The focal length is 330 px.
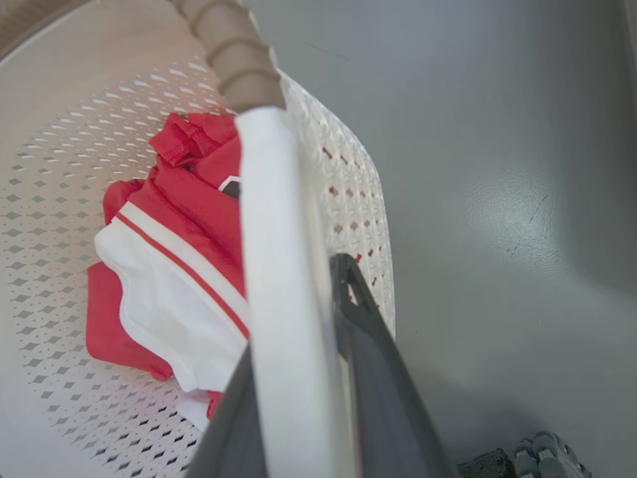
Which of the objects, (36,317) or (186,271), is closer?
(186,271)

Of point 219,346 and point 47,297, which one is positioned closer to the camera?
point 219,346

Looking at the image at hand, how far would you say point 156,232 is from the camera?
0.174 metres

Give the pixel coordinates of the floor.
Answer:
(513, 165)

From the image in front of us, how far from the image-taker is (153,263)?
17.5 centimetres

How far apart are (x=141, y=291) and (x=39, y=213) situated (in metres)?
0.107

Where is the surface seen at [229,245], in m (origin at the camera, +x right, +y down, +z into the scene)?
(-0.048, 0.004, 0.172)

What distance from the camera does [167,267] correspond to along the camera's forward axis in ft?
0.565

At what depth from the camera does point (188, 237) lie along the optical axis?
0.171 metres

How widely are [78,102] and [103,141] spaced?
37mm

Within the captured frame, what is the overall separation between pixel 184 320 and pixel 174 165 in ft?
0.293

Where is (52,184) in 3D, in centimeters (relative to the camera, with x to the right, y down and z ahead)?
(-18.1, -3.7, 20.8)

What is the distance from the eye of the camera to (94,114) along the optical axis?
0.182m

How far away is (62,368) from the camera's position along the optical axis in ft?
0.715

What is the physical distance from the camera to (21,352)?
205 mm

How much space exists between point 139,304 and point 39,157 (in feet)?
0.379

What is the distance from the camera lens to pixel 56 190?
21.2 centimetres
